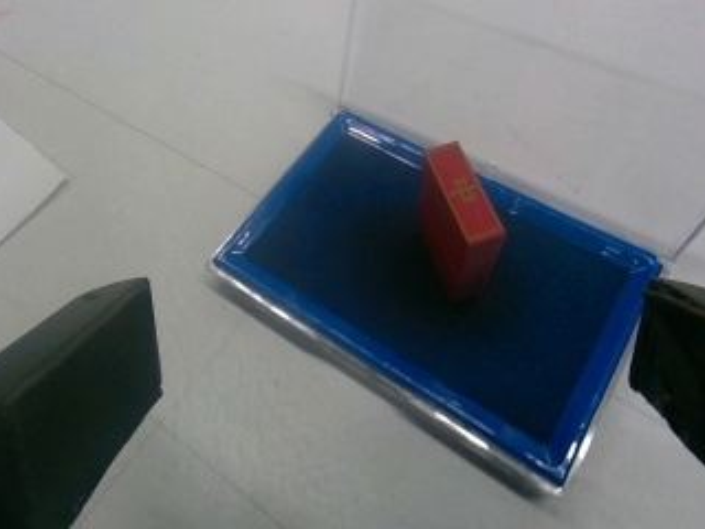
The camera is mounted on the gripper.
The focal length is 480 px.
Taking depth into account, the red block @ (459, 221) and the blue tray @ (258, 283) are 0.077 metres apart.
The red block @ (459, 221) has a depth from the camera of 0.125 metres.
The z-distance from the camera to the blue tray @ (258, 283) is 0.168 metres.
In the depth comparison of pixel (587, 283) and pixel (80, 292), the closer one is pixel (587, 283).
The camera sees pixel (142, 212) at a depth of 0.205 metres.
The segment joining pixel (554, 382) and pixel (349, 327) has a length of 0.066 metres.
